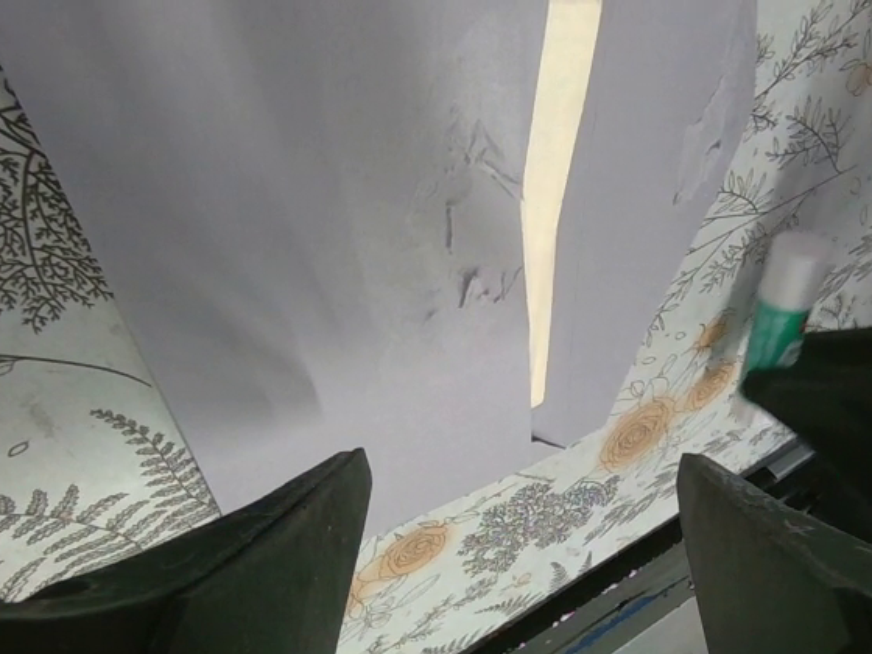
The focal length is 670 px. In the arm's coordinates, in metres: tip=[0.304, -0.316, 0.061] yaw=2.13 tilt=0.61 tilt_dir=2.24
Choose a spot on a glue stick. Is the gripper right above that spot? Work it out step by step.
Glue stick: pixel (798, 265)
Going straight down, the gripper lands at: (426, 356)
Offset right in the image ≈ 0.137 m
Offset up in the image ≈ -0.019 m (measured in the arm's xy plane; from this camera angle, the point appears above the landing spot)
Image right, in the arm's axes = (cos(yaw), sin(yaw)) = (cos(2.13), sin(2.13)) = (-0.531, 0.848)
Image up, in the arm's axes = (-sin(yaw), cos(yaw)) = (-0.848, -0.531)
Move = offset right × image right + offset up × image up = 0.137 × (-0.531, 0.848) + (-0.019) × (-0.848, -0.531) = (-0.057, 0.126) m
Target = tip + move = (0.304, -0.316) + (-0.057, 0.126) = (0.247, -0.190) m
Length of the move = √((-0.057)² + 0.126²) = 0.138 m
Lined up (within 0.02 m)? 0.138 ≥ 0.02, so no
